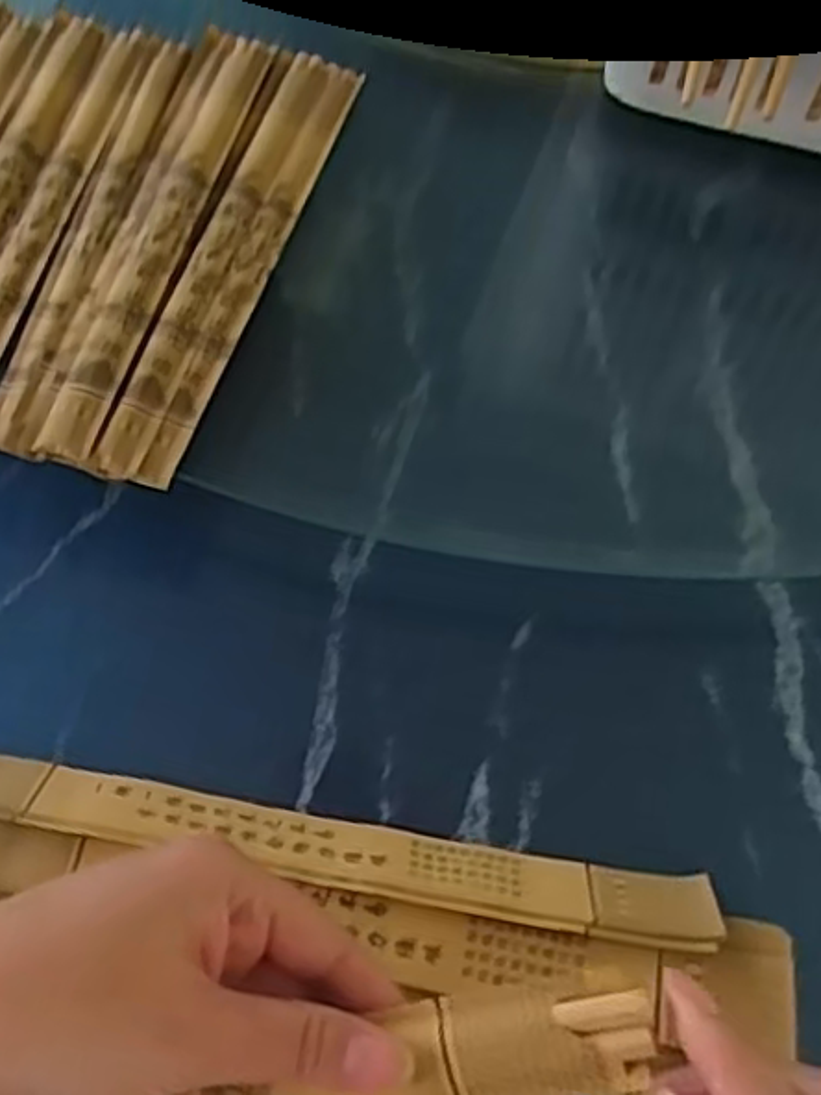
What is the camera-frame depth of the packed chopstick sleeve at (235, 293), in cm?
48.0
